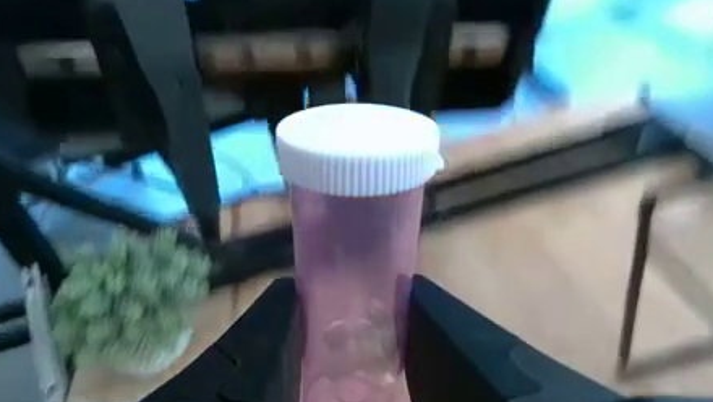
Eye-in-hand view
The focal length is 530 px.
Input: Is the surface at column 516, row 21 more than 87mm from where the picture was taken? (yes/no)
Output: Yes.
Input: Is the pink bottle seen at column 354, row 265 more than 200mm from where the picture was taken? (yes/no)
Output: No.
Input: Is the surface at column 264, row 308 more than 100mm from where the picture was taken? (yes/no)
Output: No.
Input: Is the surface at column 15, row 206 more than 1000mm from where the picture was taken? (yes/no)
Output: No.
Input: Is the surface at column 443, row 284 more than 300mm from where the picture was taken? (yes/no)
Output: Yes.
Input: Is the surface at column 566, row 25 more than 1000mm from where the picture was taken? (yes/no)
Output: Yes.
